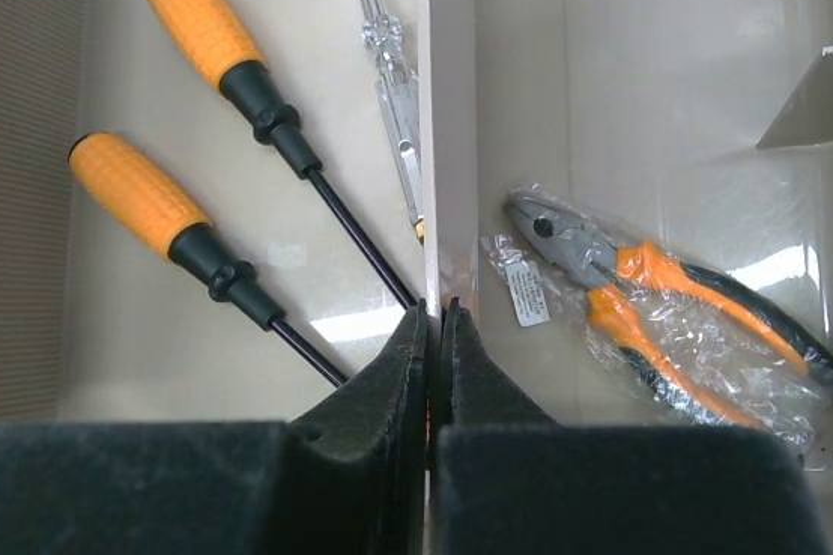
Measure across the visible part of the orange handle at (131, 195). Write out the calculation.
Real span ≈ 2.1 cm
Edge pixels: (114, 215), (157, 168)
Span in pixels = √((157 − 114)² + (215 − 168)²) = 64 px
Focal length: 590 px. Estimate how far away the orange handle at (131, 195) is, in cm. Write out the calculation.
Depth = focal length × real span / span in pixels = 590 × 2.1 / 64 = 19.4 cm
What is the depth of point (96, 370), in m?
0.216
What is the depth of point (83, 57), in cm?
23.0
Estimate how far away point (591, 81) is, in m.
0.272
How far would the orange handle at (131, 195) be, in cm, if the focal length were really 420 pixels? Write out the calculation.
Depth = focal length × real span / span in pixels = 420 × 2.1 / 64 = 13.8 cm
